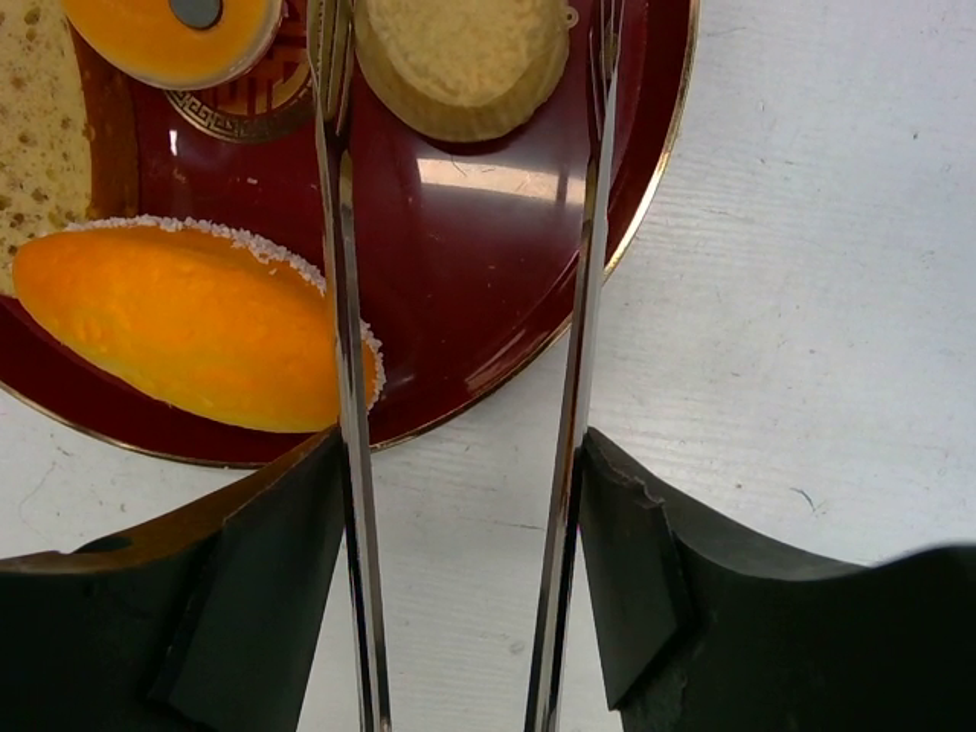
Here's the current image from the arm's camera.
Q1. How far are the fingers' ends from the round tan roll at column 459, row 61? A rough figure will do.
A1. 11 centimetres

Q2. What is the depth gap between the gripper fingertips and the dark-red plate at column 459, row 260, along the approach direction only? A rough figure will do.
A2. 9 centimetres

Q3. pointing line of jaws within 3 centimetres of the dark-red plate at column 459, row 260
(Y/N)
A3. Y

